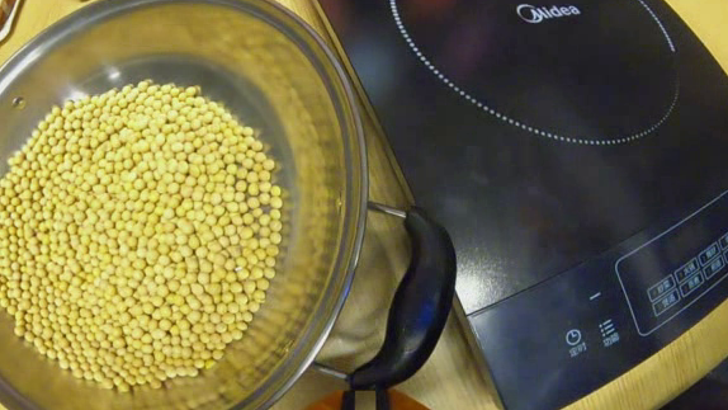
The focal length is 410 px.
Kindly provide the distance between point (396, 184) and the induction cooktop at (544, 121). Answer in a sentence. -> The actual distance between point (396, 184) and the induction cooktop at (544, 121) is close to 8.7 cm.
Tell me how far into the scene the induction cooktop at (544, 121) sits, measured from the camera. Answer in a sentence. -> Along the camera's viewing axis, the induction cooktop at (544, 121) is 18.3 cm out.
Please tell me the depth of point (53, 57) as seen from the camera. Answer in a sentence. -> The distance between the camera and point (53, 57) comes out to 18.3 cm.
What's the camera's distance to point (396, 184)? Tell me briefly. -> Point (396, 184) has a depth from the camera of 21.8 cm.
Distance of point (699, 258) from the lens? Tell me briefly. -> The camera sees point (699, 258) at a depth of 16.1 cm.
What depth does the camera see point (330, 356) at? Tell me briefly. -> In camera coordinates, point (330, 356) has a depth of 20.3 cm.
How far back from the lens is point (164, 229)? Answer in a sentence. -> The estimated depth of point (164, 229) from the camera is 20.7 cm.
